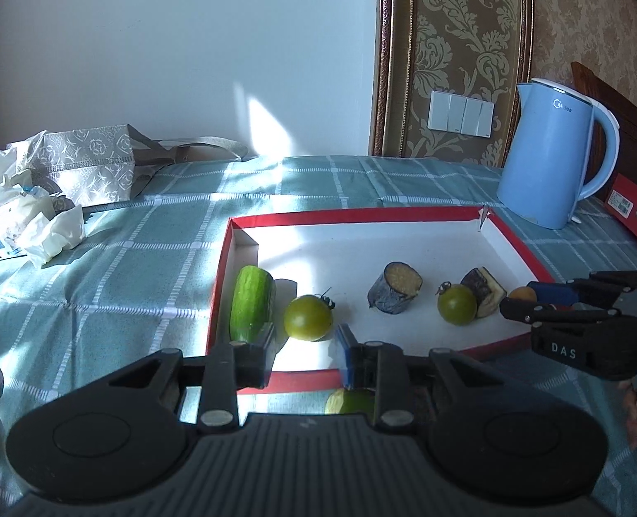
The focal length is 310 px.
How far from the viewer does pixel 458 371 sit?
3.33 inches

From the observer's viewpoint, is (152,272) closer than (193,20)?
Yes

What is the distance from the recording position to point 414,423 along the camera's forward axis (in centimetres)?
5.9

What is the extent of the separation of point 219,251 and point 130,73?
582 millimetres

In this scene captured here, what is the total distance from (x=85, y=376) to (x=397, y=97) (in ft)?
2.20

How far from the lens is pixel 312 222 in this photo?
1.087 ft

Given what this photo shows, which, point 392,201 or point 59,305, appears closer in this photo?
point 59,305

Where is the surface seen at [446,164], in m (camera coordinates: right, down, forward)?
(0.259, -0.188, 0.563)

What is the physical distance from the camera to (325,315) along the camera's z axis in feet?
0.71

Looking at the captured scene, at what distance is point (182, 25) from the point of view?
0.48 m

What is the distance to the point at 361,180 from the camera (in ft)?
1.59

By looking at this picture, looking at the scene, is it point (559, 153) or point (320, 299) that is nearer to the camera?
point (320, 299)

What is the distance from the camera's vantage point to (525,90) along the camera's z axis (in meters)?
0.36

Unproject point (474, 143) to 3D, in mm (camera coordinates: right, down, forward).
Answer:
(378, -275, 639)

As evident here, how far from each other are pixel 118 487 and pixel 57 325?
28.3 centimetres

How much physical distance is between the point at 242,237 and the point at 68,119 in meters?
0.71

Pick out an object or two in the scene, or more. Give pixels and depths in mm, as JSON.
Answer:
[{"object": "fruit", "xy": [523, 293], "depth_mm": 221}, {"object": "patterned bag", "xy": [90, 164], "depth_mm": 369}, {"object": "half cucumber", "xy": [251, 303], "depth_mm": 220}]

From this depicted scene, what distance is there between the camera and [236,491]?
0.130 ft
